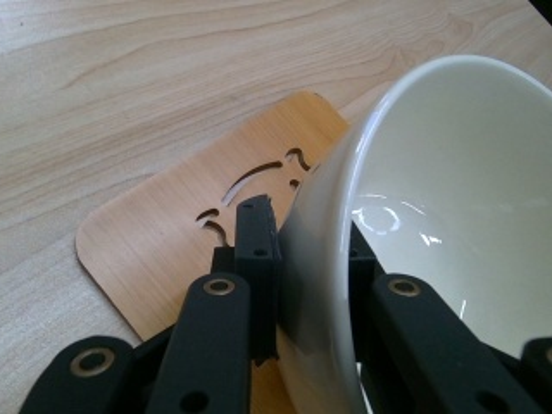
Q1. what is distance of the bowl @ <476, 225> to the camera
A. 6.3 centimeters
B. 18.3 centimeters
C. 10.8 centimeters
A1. B. 18.3 centimeters

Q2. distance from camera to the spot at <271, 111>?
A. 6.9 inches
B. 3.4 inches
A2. A. 6.9 inches

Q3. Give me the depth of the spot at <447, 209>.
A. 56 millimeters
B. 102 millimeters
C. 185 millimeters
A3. C. 185 millimeters

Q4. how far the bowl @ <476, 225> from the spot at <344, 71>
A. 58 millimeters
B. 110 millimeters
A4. B. 110 millimeters

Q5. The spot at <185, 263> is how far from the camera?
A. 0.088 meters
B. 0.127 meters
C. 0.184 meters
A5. B. 0.127 meters

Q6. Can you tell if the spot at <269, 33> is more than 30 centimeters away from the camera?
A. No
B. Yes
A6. A. No

